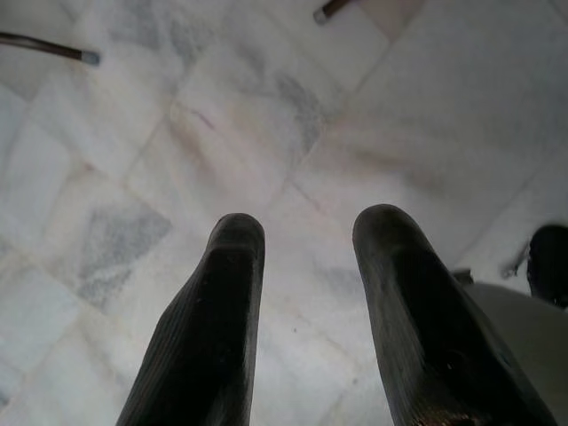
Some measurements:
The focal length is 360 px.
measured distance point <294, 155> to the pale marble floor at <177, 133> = 23.0 centimetres
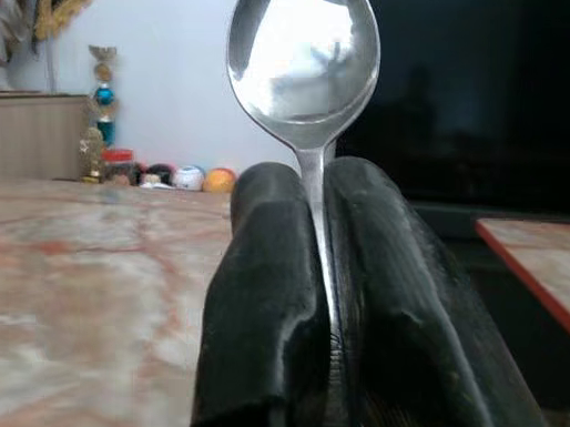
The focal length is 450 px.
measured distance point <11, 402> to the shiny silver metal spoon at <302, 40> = 33.0 centimetres
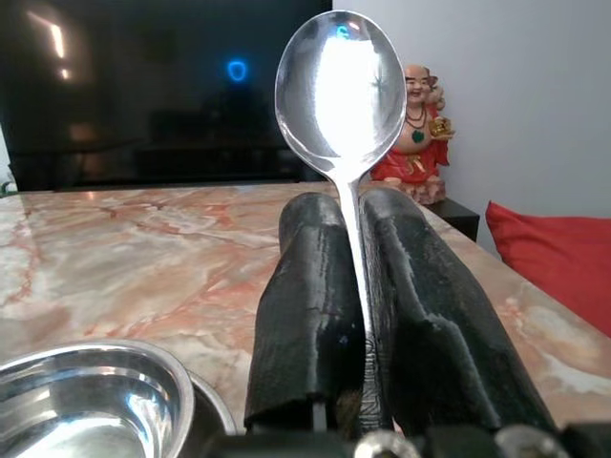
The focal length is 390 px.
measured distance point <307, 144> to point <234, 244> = 44.2 centimetres
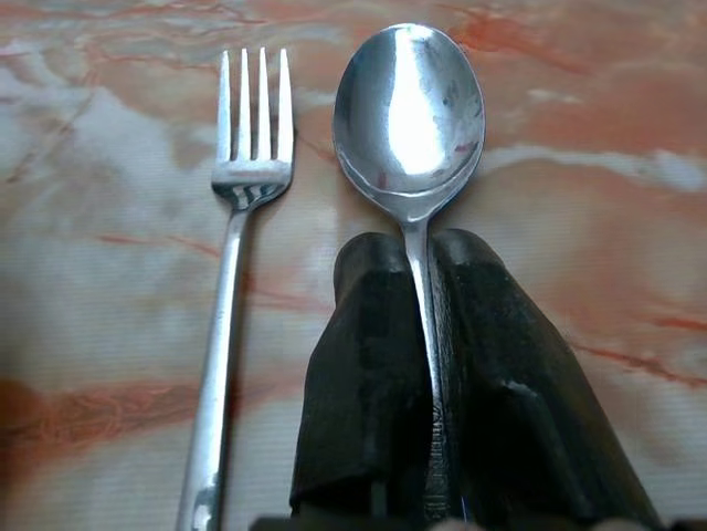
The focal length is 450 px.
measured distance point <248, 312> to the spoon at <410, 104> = 7.0 centimetres
